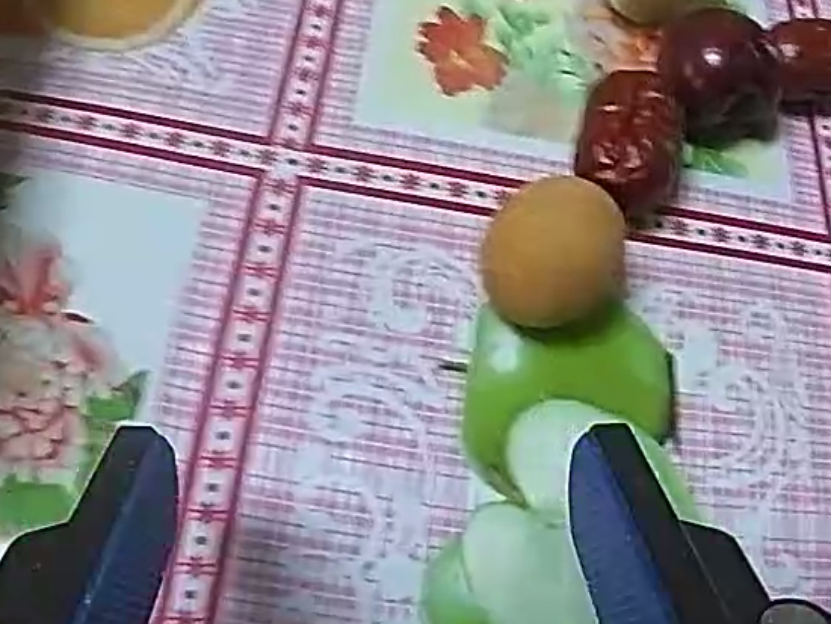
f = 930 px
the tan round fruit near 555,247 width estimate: 0.025 metres
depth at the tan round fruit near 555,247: 0.157 metres
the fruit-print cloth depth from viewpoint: 0.205 metres
